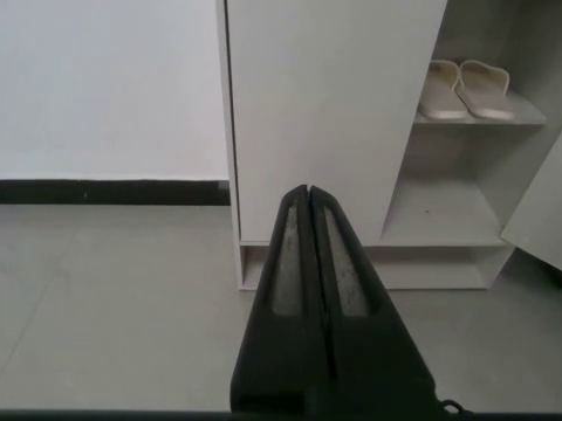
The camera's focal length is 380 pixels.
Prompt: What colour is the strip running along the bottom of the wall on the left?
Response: The strip along the bottom of the wall is black.

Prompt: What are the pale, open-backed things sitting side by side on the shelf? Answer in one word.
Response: Slippers

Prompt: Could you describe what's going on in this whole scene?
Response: A dark gripper with its two fingers together points toward a white cabinet standing on a pale grey floor. One side of the cabinet is open, showing a pair of pale slippers on a shelf with an empty space below. To the left is a plain white wall with a dark strip along its base.

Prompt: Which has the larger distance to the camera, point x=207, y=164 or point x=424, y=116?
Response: point x=207, y=164

